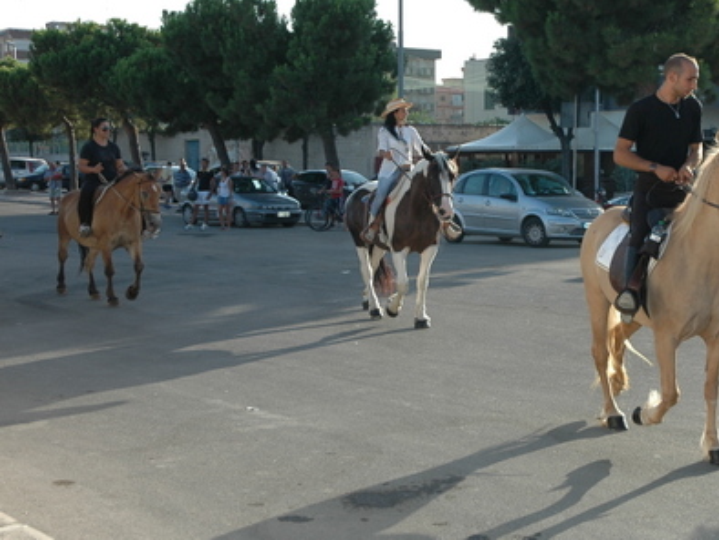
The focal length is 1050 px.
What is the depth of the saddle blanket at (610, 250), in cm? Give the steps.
Edges: (624, 222), (601, 268)
Physical span ~ 37.7 cm
Apparent span = sqrt((624 - 601)**2 + (268 - 222)**2) = 51 px
Distance = focal length * physical span / apparent span = 1050 * 37.7 / 51 = 776.2 cm
